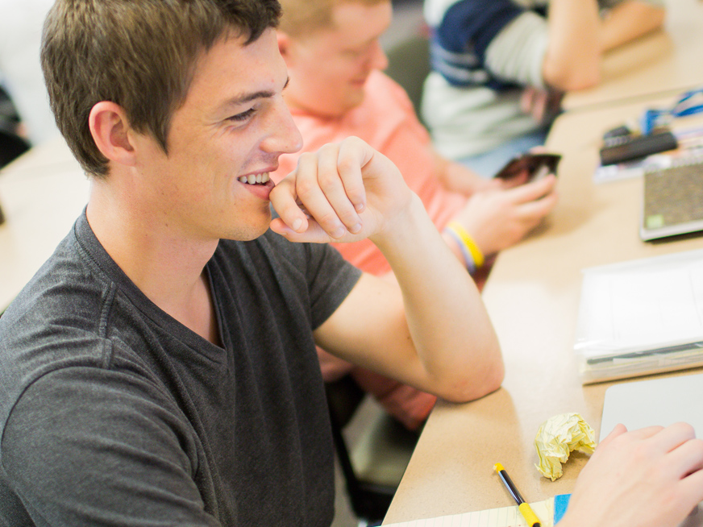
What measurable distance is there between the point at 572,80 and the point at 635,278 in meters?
0.97

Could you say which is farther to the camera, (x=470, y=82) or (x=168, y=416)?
(x=470, y=82)

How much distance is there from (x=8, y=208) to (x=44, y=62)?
1433 mm

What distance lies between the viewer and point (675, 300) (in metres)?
1.01

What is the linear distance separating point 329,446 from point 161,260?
0.47 metres

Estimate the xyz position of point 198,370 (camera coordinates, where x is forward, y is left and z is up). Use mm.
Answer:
(960, 180, -127)

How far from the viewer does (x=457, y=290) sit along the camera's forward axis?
1.06 m

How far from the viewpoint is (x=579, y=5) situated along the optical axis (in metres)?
1.94

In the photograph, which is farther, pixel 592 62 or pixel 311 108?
pixel 592 62

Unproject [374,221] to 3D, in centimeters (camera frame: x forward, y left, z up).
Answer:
(103, -3, 5)

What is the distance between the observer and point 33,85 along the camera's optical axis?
3149 mm

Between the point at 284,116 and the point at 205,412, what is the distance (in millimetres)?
364

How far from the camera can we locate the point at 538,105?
217 cm

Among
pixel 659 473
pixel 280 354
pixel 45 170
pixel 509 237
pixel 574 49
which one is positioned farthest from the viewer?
pixel 45 170

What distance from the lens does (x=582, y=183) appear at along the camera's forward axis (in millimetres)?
1499

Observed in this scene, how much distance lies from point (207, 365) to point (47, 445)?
0.26m

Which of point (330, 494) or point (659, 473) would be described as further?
point (330, 494)

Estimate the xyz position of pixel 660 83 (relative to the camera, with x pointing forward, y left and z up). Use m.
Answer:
(1.79, -0.72, 0.42)

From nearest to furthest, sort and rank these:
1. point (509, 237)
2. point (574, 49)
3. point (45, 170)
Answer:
point (509, 237)
point (574, 49)
point (45, 170)

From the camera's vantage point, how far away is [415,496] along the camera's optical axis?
0.88m

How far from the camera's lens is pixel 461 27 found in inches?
79.6

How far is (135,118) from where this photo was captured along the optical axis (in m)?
0.84

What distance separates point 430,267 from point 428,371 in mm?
141
